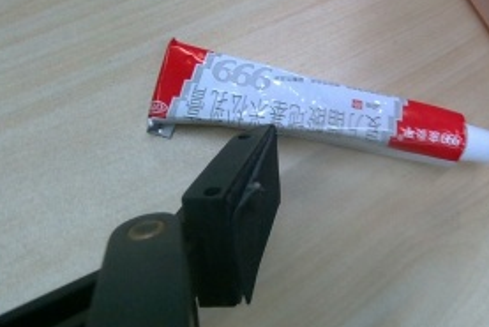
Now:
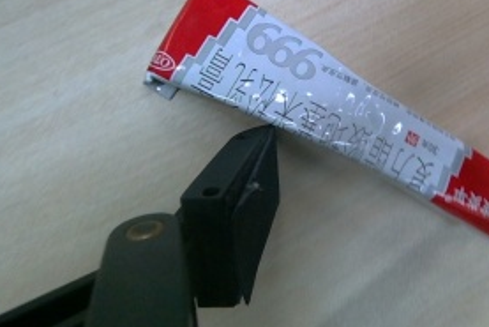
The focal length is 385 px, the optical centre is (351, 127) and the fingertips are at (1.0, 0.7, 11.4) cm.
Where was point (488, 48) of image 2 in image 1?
[427, 37]
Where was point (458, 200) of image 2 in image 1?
[408, 136]
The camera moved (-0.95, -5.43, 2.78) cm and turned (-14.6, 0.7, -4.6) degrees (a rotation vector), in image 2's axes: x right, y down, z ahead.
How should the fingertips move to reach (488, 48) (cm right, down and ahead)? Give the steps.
In image 1: (427, 37)
Lens distortion: small
With the camera's turn undone = (427, 37) rotated by (14.6, -0.7, 4.6) degrees = (441, -68)
Shift in y = -68 - 48 = -116 px
Pixels from centre = -68 - 127 = -195 px
Depth = (focal length × move down - pixels from centre × move ahead) / shift = (385 × (-5.43) - (-195) × 2.78) / (-116) = (-2090.55 - (-542.1)) / (-116) = -1548.45 / (-116) = 13.3 cm
Right of the camera = (x - centre x) × depth / focal length = (488 - 351) × 13.3 / 385 = 4.7 cm
Down from the camera = (y - centre y) × depth / focal length = (48 - 127) × 13.3 / 385 = -2.7 cm
Offset = (right, down, depth) - fingertips = (4.7, -2.7, 13.3) - (1.0, 0.7, 11.4) = (3.7, -3.4, 1.9) cm
Would closing now pinch that exact spot? no
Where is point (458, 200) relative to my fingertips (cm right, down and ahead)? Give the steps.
In image 1: (408, 136)
Lens distortion: small
With the camera's turn undone = (408, 136) rotated by (14.6, -0.7, 4.6) degrees = (408, 41)
Shift in y = 41 - 200 = -159 px
Pixels from centre = 41 - 127 = -86 px
Depth = (focal length × move down - pixels from centre × move ahead) / shift = (385 × (-5.43) - (-86) × 2.78) / (-159) = (-2090.55 - (-239.08)) / (-159) = -1851.47 / (-159) = 11.6 cm
Right of the camera = (x - centre x) × depth / focal length = (458 - 351) × 11.6 / 385 = 3.2 cm
Down from the camera = (y - centre y) × depth / focal length = (200 - 127) × 11.6 / 385 = 2.2 cm
Offset = (right, down, depth) - fingertips = (3.2, 2.2, 11.6) - (1.0, 0.7, 11.4) = (2.2, 1.5, 0.2) cm
Would closing now pinch that exact spot? maybe
